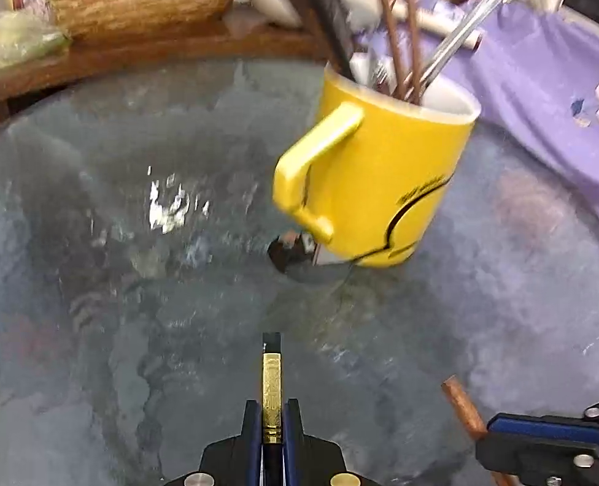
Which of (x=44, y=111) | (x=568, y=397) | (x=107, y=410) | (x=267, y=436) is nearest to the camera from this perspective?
(x=267, y=436)

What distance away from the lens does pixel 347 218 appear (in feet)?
0.683

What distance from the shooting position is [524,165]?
0.400 metres

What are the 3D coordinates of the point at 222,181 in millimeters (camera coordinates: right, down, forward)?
(-56, -47, 271)

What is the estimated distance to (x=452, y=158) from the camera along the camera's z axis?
0.182m

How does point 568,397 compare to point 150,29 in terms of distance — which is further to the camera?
point 150,29

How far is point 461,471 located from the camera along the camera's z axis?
0.473ft

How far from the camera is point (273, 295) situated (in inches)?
8.01

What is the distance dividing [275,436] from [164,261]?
0.451ft

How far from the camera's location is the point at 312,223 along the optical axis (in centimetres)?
20.3

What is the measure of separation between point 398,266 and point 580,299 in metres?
0.176

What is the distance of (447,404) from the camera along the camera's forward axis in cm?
17.0

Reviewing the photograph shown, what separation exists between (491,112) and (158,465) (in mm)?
751

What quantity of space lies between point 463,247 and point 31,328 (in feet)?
0.941

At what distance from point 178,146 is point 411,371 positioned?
0.250m

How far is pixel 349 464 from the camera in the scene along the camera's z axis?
0.142 meters

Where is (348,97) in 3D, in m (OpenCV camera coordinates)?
(0.023, -0.069, 0.166)

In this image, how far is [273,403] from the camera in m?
0.111

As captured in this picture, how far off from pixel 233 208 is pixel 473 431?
0.195m

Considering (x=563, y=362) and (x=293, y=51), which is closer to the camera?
(x=563, y=362)

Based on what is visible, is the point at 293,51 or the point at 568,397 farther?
the point at 293,51

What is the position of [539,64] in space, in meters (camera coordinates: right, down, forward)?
(0.565, -0.453, 0.690)

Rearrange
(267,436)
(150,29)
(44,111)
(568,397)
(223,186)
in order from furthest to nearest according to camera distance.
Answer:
(150,29) > (44,111) > (223,186) > (568,397) > (267,436)
